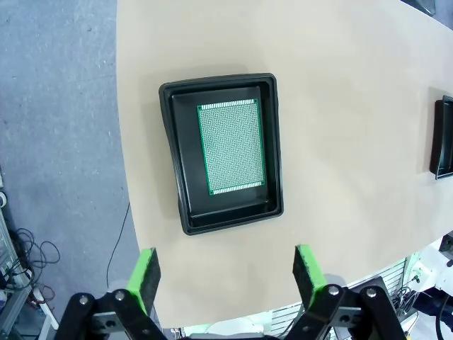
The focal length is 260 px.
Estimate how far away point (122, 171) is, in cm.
115.1
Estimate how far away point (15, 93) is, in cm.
90.2
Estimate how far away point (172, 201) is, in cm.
33.5
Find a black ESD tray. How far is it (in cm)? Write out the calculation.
Pixel: (205, 212)
Endpoints: (215, 76), (239, 225)
Size in the image = √((239 − 215)² + (225 − 76)²) = 151 px
Real size ≈ 19.1 cm
Distance from the camera = focal length × real size ÷ size in the image = 260 × 19.1 ÷ 151 = 32.9 cm
